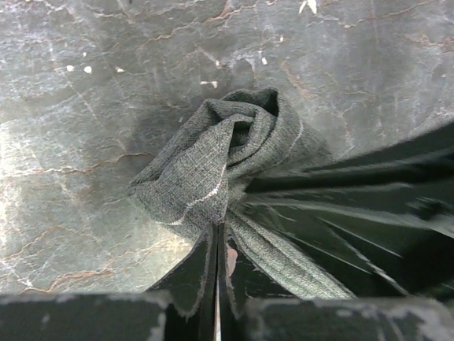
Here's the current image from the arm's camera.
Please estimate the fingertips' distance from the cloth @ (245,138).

roughly 4.4 cm

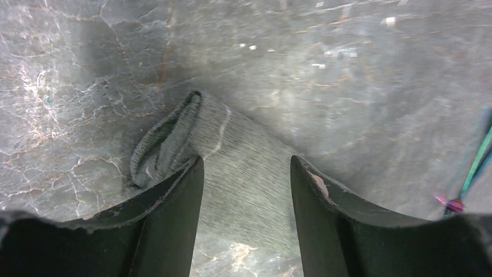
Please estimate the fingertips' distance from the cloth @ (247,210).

roughly 7.0 cm

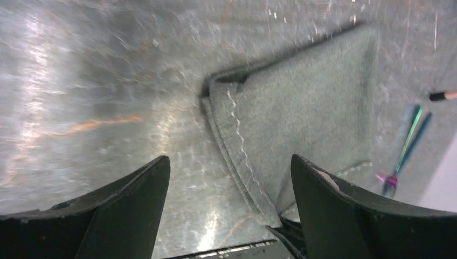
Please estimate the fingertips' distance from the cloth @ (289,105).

roughly 15.8 cm

